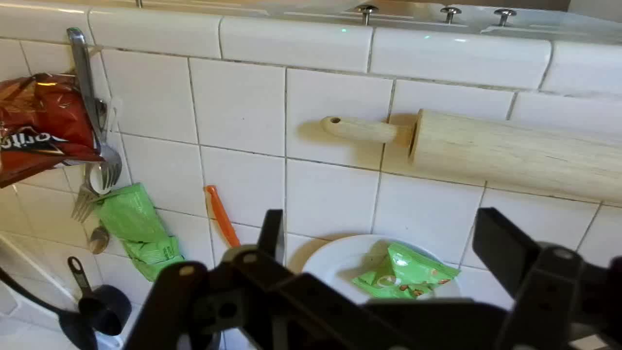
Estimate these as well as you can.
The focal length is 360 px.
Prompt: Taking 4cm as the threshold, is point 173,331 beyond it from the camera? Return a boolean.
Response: True

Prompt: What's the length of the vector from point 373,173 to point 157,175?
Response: About 29cm, straight-line.

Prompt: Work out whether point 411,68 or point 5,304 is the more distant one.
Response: That would be point 5,304.

